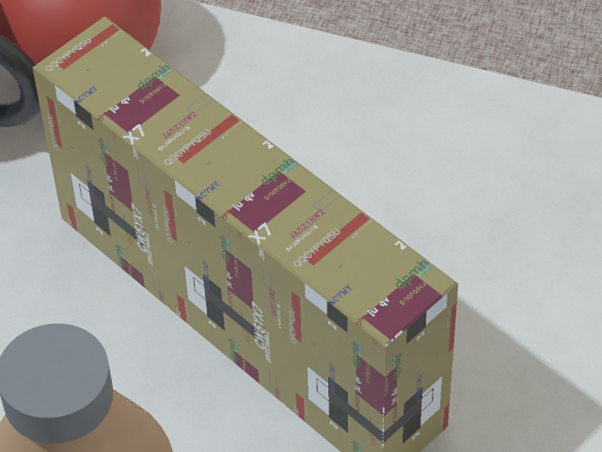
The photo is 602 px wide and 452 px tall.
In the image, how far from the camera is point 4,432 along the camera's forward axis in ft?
1.776

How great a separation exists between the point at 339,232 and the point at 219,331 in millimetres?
90

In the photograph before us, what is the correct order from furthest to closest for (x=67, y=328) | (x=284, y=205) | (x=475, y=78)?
(x=475, y=78) → (x=284, y=205) → (x=67, y=328)

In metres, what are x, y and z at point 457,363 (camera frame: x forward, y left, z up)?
(0.735, -0.059, -0.052)

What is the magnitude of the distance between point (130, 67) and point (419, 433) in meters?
0.168

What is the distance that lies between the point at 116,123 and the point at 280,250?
3.21 inches

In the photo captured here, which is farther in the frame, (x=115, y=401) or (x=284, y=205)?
(x=284, y=205)

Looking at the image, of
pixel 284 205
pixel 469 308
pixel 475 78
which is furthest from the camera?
pixel 475 78

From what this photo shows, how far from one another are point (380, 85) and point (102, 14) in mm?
123

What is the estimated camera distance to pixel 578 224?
77.4 centimetres

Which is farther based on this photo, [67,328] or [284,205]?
[284,205]

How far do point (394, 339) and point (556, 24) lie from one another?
54.21 inches

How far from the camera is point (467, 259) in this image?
76.4cm

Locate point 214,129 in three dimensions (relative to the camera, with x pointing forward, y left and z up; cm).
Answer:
(68.8, 3.0, 3.4)

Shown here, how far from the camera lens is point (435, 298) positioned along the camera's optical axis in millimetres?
642

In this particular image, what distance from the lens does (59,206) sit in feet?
2.537

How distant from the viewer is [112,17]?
30.63 inches

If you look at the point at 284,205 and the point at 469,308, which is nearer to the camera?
the point at 284,205

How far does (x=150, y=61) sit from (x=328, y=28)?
50.24 inches

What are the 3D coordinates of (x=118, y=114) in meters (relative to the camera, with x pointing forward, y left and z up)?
(0.693, 0.065, 0.039)

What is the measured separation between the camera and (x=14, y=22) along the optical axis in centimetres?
78.1

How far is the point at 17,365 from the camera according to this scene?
0.522m

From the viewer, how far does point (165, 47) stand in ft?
2.742
